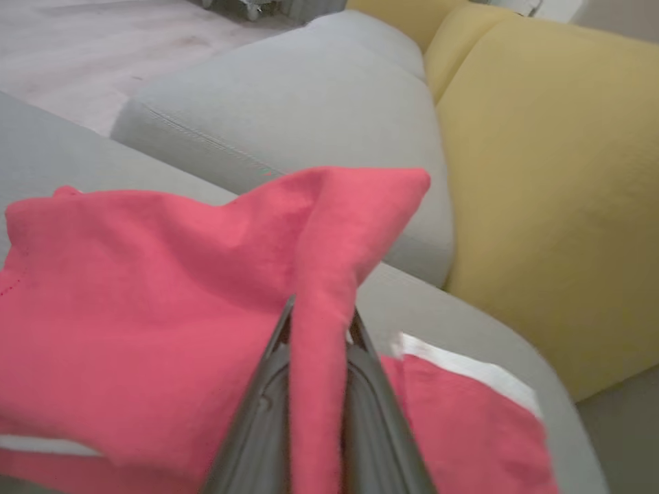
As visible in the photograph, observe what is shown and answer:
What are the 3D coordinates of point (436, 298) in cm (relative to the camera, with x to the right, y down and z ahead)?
(11.6, 5.7, 36.7)

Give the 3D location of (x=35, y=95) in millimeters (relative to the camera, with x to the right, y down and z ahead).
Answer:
(-819, -424, 913)

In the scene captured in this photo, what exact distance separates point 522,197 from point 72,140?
1.786ft

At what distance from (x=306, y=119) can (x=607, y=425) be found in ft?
2.255

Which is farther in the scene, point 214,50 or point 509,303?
point 214,50

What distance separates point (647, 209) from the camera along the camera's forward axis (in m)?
0.367

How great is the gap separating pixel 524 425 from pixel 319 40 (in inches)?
43.28

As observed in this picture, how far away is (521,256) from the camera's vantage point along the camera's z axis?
1.517 ft

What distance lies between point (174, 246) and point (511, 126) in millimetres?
683

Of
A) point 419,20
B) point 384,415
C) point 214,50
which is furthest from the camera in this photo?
point 419,20

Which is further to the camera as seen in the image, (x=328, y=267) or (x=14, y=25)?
(x=14, y=25)

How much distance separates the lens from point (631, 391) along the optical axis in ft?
1.672

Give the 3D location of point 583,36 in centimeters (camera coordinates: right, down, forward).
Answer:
(46.0, -38.2, 63.6)

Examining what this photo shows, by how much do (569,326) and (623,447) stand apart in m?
0.224

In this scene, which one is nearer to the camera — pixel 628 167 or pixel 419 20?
pixel 628 167

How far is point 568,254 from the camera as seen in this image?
421mm

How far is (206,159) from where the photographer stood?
466 millimetres

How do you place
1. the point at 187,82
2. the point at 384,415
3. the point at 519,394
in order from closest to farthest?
the point at 384,415 → the point at 519,394 → the point at 187,82

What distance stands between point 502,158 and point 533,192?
6.10 inches

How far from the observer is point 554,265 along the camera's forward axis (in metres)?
0.433

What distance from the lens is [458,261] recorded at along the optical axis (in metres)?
0.561

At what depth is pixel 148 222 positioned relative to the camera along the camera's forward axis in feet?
0.442

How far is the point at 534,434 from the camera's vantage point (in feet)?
0.696
